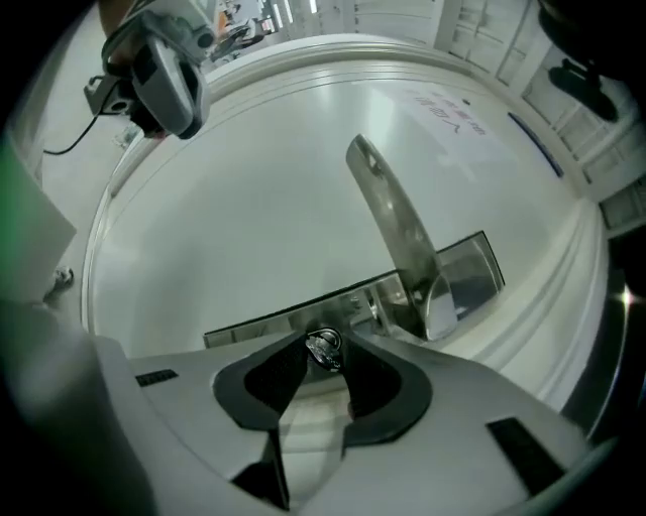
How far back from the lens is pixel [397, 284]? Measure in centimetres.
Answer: 12.3 cm
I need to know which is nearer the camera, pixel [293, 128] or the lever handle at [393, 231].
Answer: the lever handle at [393, 231]
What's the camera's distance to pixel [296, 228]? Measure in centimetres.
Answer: 15.4 cm
